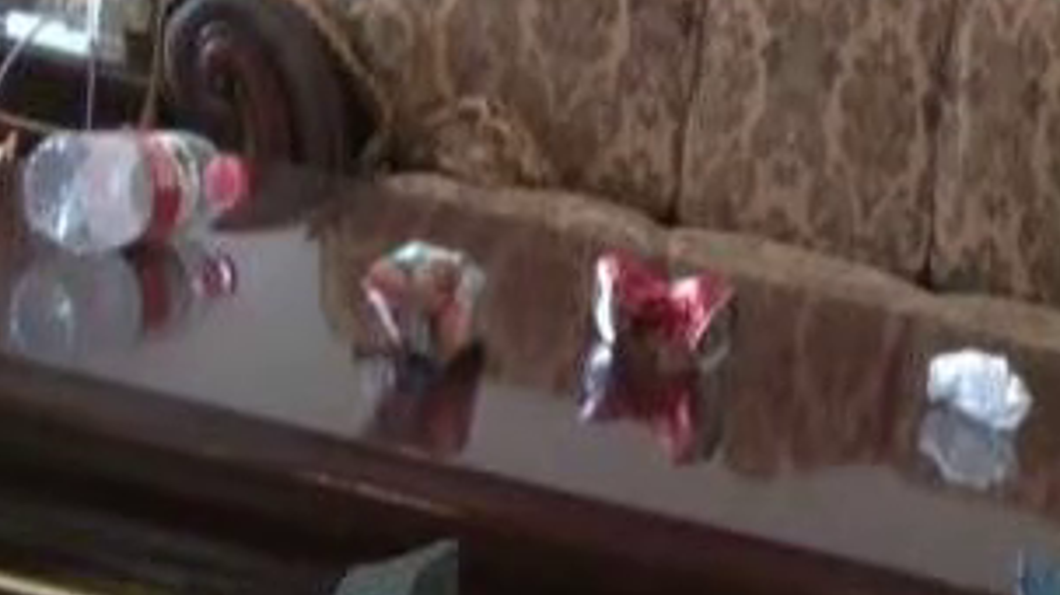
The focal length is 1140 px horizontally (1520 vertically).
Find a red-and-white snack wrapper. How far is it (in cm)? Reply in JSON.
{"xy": [425, 292], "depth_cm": 71.4}
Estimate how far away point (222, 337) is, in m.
0.687
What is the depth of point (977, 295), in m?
2.257
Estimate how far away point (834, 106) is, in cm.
236.7
